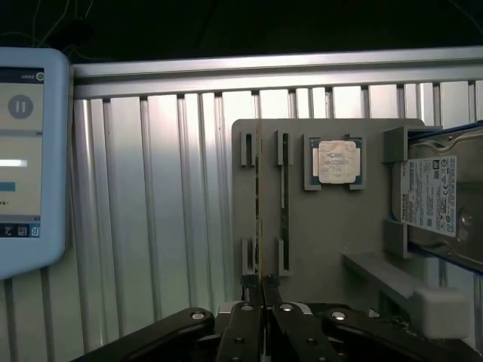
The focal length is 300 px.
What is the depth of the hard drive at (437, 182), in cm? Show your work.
Actual size ≈ 10.3 cm
Edges: (437, 131), (437, 256)
Apparent size = 256 − 131 = 125 px
Distance from the camera = focal length × actual size / apparent size = 300 × 10.3 / 125 = 24.7 cm
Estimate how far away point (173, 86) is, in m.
0.32
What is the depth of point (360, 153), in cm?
30.1
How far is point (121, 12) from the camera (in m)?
1.11
